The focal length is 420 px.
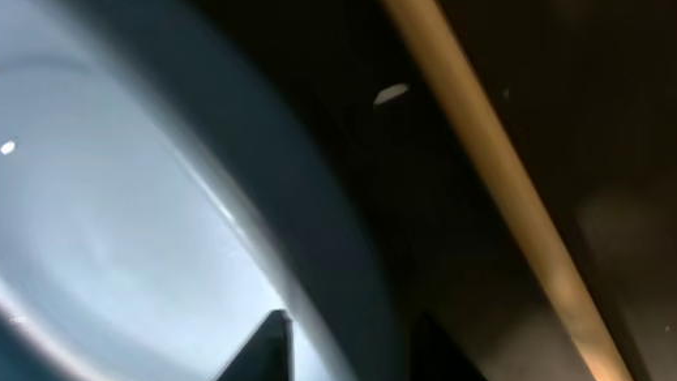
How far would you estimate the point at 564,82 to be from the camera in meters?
0.071

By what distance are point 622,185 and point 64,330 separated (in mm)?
187

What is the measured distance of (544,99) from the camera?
0.073 metres

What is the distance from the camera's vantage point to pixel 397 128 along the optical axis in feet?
0.278

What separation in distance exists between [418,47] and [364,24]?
0.036 feet

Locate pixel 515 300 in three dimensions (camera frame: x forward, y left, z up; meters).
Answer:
(0.093, -0.040, -0.025)

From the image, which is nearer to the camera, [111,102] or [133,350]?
[111,102]

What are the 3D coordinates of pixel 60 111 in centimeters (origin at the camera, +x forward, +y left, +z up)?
(11.5, 7.3, 2.1)

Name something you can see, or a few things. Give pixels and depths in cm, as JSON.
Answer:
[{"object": "bowl", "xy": [101, 218], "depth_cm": 12.9}]

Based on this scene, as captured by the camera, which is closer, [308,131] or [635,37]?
[635,37]

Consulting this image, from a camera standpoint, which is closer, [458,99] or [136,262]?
[458,99]

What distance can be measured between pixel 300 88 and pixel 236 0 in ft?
0.068

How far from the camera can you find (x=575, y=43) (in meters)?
0.067

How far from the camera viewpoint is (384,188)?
0.302ft

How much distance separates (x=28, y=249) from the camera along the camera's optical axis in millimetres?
149

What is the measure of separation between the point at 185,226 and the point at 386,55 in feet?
0.238

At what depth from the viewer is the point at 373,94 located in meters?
0.083

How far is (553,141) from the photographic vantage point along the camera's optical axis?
75mm
